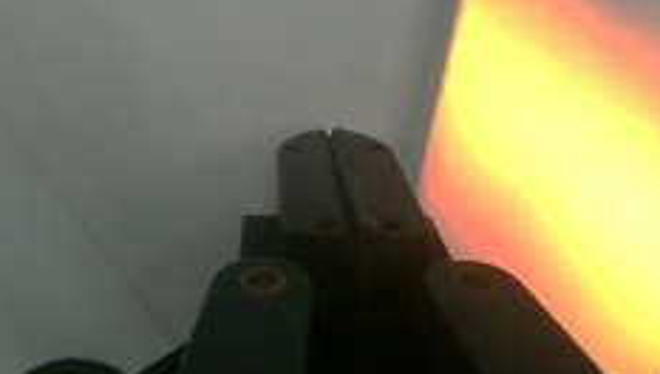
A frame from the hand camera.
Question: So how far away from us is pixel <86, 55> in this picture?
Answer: 11.7 cm.

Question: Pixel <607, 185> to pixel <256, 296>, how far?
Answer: 6.3 cm.

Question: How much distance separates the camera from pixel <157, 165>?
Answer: 11.5 cm.

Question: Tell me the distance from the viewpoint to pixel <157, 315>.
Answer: 11.4 cm.

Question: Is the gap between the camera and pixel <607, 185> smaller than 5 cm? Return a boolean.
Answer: False

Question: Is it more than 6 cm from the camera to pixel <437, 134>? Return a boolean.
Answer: True

